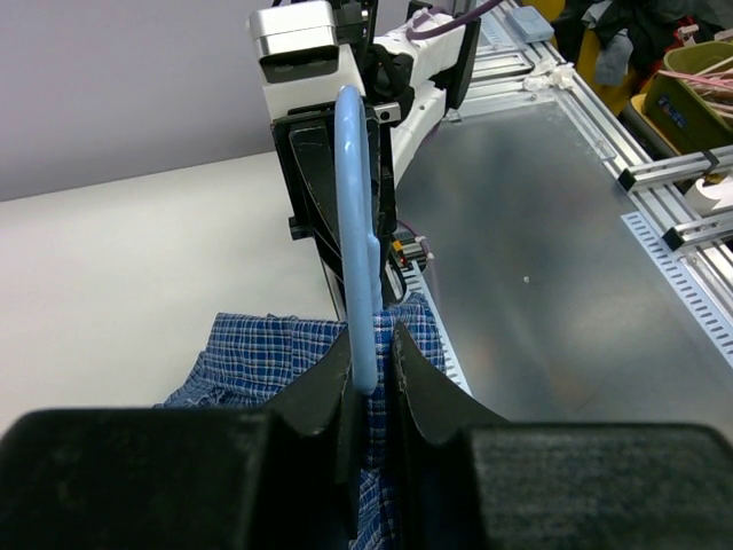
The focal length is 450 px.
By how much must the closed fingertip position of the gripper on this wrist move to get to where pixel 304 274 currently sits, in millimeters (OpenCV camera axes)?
(-97, -21, 484)

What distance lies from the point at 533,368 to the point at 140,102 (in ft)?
2.23

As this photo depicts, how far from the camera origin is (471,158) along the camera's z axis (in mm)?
765

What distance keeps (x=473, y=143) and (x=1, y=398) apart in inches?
30.29

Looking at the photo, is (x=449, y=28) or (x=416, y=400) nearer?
(x=416, y=400)

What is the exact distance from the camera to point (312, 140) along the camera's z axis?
0.857 ft

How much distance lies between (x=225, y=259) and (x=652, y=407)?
23.39 inches

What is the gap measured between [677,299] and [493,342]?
0.28 metres

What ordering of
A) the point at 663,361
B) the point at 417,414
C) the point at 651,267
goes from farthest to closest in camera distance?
the point at 651,267, the point at 663,361, the point at 417,414

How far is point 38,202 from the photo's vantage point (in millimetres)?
689

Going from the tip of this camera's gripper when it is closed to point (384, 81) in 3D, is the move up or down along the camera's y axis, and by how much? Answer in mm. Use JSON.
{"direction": "up", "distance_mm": 186}

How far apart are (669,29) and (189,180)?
1928 mm

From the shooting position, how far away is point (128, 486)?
3.2cm

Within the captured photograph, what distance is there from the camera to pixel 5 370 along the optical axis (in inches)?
21.43

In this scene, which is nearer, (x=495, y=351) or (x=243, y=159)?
(x=495, y=351)

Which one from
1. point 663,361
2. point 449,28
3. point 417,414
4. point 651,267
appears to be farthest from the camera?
point 651,267

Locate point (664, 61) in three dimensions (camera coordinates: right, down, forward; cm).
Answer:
(85.5, -62.6, 129.2)

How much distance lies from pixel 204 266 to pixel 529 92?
0.69m

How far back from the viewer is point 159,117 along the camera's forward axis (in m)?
0.70

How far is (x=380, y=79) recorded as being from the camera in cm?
38.3

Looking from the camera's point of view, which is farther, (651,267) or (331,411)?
(651,267)

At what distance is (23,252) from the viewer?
0.64 metres

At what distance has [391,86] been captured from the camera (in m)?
0.39

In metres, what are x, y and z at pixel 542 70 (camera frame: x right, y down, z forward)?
(0.343, -0.415, 0.897)

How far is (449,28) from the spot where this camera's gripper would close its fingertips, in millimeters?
462

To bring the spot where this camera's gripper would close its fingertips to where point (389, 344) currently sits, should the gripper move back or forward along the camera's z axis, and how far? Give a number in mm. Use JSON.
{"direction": "back", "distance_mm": 23}

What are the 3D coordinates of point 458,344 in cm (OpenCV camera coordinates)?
(11.2, 8.9, 58.2)
